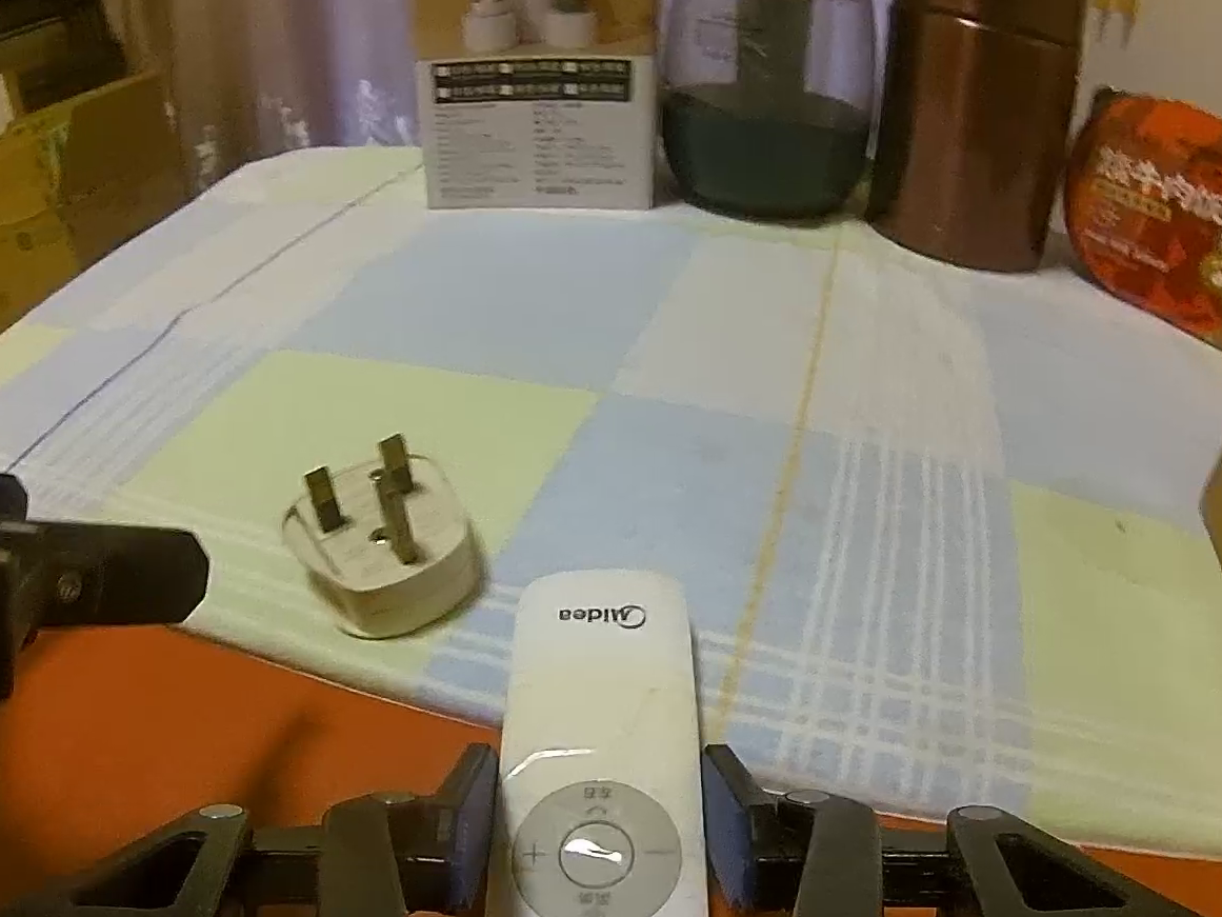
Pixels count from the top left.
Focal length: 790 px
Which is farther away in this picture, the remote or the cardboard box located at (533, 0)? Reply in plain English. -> Probably the cardboard box.
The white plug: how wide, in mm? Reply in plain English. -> Best guess: 44 mm.
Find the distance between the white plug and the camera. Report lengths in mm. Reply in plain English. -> Approximately 201 mm.
